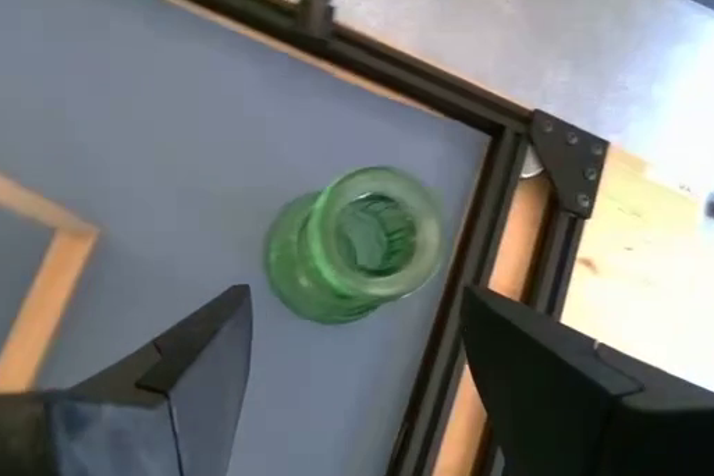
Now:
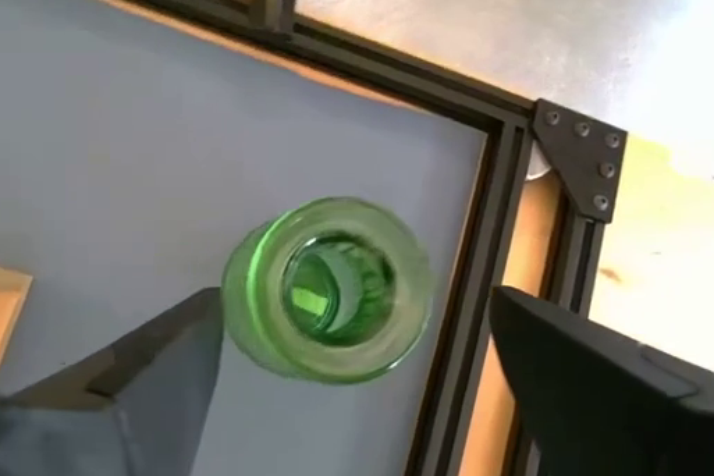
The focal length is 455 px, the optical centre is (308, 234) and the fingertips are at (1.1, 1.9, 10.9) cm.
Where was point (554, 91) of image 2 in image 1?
[552, 105]
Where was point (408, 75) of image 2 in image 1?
[426, 82]
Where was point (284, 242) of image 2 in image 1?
[340, 196]
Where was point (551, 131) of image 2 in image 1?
[545, 138]
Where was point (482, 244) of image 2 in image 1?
[480, 226]
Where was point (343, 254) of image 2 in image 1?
[381, 211]
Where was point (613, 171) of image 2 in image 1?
[594, 175]
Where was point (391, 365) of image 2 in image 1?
[409, 293]
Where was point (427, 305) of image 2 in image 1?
[443, 250]
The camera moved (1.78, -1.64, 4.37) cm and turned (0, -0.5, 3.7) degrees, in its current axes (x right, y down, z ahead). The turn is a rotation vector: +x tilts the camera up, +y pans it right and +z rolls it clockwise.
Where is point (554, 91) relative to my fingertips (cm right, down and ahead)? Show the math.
Same point in image 1: (552, 105)
Lens distortion: small
Without the rotation = (552, 105) rotated by (0, 0.5, -3.7) degrees = (548, 89)
Disparity in x = 548 - 554 = -6 px, too small to triangulate
Depth ≈ 29.6 cm
Right of the camera ≈ 16.2 cm
Down from the camera ≈ -9.4 cm
From the fingertips = (right, down, depth) - fingertips = (16.2, -9.4, 29.6) - (1.1, 1.9, 10.9) = (15.1, -11.3, 18.7) cm
Between the fingers? no
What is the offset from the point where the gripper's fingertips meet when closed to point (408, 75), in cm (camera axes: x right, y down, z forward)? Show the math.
Same point in image 1: (426, 82)
Lens distortion: small
Without the rotation = (426, 82) rotated by (0, 0.5, -3.7) degrees = (420, 74)
Disparity in x = 420 - 408 = 12 px
Pixels from centre = 420 - 308 = 112 px
Depth = (focal length × move right - pixels from centre × move ahead) / disparity = (455 × 1.78 - 112 × 4.37) / 12 = (809.9 - 489.44) / 12 = 320.46 / 12 = 26.7 cm
Right of the camera = (x - centre x) × depth / focal length = (408 - 308) × 26.7 / 455 = 5.9 cm
Down from the camera = (y - centre y) × depth / focal length = (75 - 234) × 26.7 / 455 = -9.3 cm
From the fingertips = (right, down, depth) - fingertips = (5.9, -9.3, 26.7) - (1.1, 1.9, 10.9) = (4.8, -11.2, 15.8) cm
Between the fingers? no
